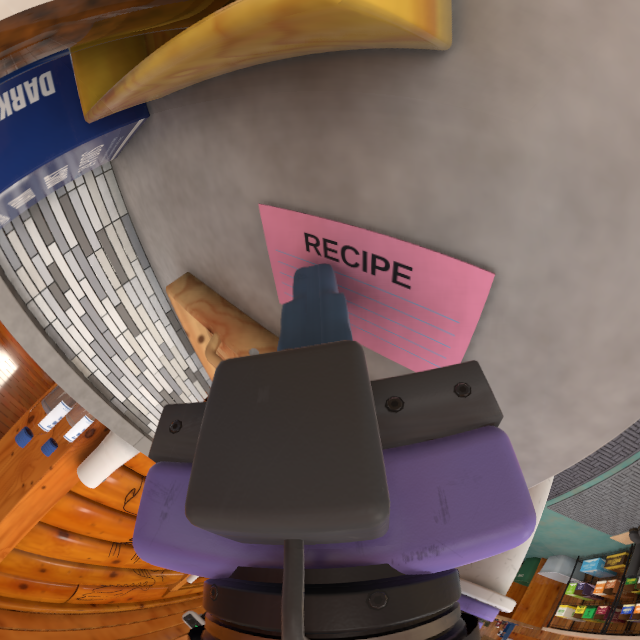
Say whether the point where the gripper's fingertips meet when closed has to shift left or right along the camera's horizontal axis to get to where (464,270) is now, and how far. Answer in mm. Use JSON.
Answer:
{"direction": "right", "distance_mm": 56}

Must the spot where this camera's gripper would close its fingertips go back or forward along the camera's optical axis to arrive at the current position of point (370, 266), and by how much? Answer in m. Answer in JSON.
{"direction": "back", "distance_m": 0.026}

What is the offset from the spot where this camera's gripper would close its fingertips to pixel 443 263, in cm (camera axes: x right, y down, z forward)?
(4.9, -0.4, -5.2)

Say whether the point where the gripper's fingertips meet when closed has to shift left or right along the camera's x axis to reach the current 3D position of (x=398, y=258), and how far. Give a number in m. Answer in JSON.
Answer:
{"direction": "right", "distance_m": 0.034}

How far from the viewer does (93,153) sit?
180 millimetres

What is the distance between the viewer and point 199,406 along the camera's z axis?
0.078 m

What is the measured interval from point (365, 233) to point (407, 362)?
0.076 metres

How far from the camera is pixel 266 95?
105 mm

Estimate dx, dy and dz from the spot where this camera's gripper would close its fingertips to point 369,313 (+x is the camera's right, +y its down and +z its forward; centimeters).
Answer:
(2.7, 1.4, -0.5)

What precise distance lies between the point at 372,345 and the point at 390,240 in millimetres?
71

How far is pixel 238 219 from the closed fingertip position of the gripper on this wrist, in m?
0.076

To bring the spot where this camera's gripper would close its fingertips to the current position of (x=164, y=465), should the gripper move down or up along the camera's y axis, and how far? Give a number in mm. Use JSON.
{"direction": "down", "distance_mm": 57}

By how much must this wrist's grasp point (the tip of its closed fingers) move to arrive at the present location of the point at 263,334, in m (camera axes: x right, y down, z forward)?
(-0.048, 0.030, 0.093)

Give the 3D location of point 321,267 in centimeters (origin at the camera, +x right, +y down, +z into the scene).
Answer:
(0.1, -2.6, 14.3)

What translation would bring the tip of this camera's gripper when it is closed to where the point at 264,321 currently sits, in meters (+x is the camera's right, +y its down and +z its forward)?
(-0.047, 0.019, 0.093)

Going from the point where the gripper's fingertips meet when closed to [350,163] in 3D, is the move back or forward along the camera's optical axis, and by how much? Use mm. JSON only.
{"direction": "back", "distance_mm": 51}

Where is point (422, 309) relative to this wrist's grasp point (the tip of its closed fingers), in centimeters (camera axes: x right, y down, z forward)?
(4.8, 1.3, -3.1)

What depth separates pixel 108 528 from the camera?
648 mm

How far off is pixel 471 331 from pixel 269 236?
122mm

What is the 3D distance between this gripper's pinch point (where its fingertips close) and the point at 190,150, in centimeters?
13.5
